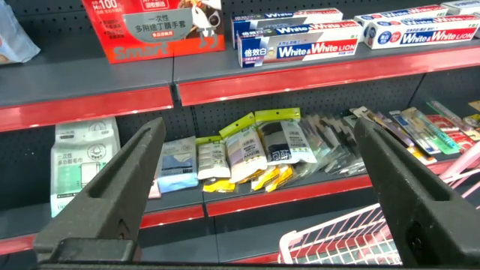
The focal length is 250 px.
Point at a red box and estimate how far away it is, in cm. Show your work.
Location: (147, 29)
Edge pixels: (95, 31), (223, 31)
Span in pixels = 223 - 95 = 128 px
Actual span ≈ 23.6 cm
Depth = focal length · actual span / span in pixels = 250 · 23.6 / 128 = 46.1 cm
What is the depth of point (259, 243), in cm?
102.6
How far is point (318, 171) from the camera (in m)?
0.774
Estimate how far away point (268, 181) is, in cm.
73.3
